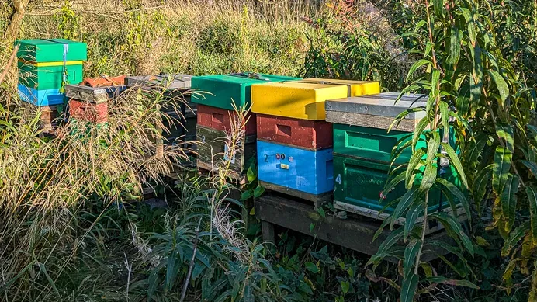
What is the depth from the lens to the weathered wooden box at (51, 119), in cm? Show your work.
Edges: (51, 105), (51, 134)
True span across the view ~ 29.3 cm
Span in pixels = 134 - 105 = 29 px
Focal length ~ 610 px
Depth = focal length * true span / span in pixels = 610 * 29.3 / 29 = 616.3 cm
